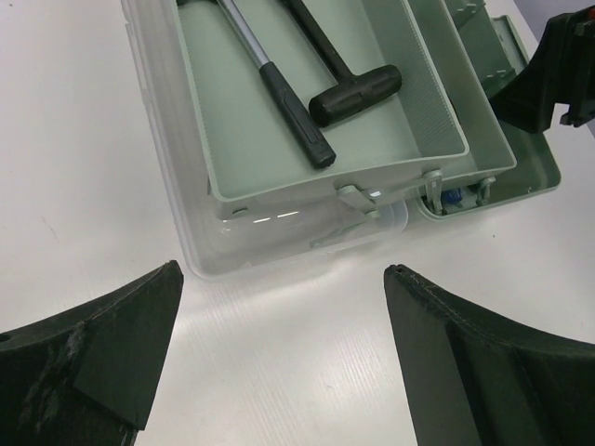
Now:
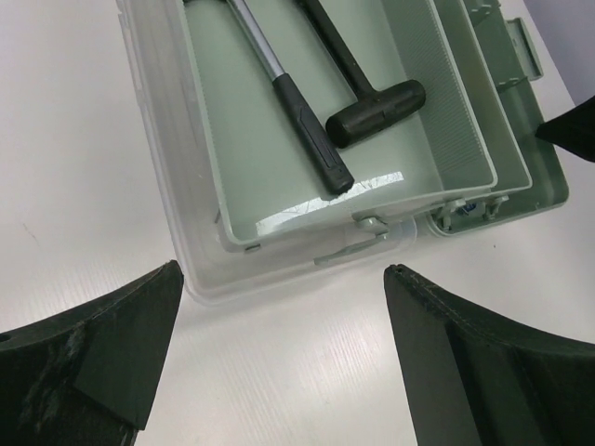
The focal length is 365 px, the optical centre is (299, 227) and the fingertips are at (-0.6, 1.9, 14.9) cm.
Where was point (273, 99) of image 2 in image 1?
[261, 86]
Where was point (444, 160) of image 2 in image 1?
[423, 137]
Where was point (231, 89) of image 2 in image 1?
[222, 78]
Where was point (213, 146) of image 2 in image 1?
[202, 119]
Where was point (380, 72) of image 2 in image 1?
[362, 63]
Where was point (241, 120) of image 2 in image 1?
[231, 104]
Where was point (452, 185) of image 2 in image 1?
[427, 155]
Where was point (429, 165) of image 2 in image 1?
[410, 143]
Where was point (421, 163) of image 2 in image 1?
[402, 141]
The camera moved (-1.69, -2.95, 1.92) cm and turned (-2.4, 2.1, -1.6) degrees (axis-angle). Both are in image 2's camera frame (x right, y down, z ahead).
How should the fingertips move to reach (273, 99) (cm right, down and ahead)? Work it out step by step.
Same point in image 1: (261, 86)
Lens distortion: small
With the camera's turn undone = (261, 86) rotated by (2.4, -2.1, 1.6) degrees = (251, 66)
Parallax in y = 66 − 99 = -33 px
Pixels from centre = 66 − 227 = -161 px
Depth = (focal length × move down − pixels from centre × move ahead) / parallax = (365 × (-2.95) − (-161) × 1.92) / (-33) = (-1076.75 − (-309.12)) / (-33) = -767.63 / (-33) = 23.3 cm
Right of the camera = (x − centre x) × depth / focal length = (273 − 299) × 23.3 / 365 = -1.7 cm
Down from the camera = (y − centre y) × depth / focal length = (99 − 227) × 23.3 / 365 = -8.2 cm
From the fingertips = (right, down, depth) − fingertips = (-1.7, -8.2, 23.3) − (-0.6, 1.9, 14.9) = (-1.1, -10.1, 8.4) cm
Between the fingers? no
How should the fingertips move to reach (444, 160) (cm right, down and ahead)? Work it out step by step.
Same point in image 1: (423, 137)
Lens distortion: small
With the camera's turn undone = (423, 137) rotated by (2.4, -2.1, 1.6) degrees = (412, 125)
Parallax in y = 125 − 160 = -35 px
Pixels from centre = 125 − 227 = -102 px
Depth = (focal length × move down − pixels from centre × move ahead) / parallax = (365 × (-2.95) − (-102) × 1.92) / (-35) = (-1076.75 − (-195.84)) / (-35) = -880.91 / (-35) = 25.2 cm
Right of the camera = (x − centre x) × depth / focal length = (444 − 299) × 25.2 / 365 = 10.0 cm
Down from the camera = (y − centre y) × depth / focal length = (160 − 227) × 25.2 / 365 = -4.6 cm
From the fingertips = (right, down, depth) − fingertips = (10.0, -4.6, 25.2) − (-0.6, 1.9, 14.9) = (10.6, -6.5, 10.3) cm
Between the fingers? no
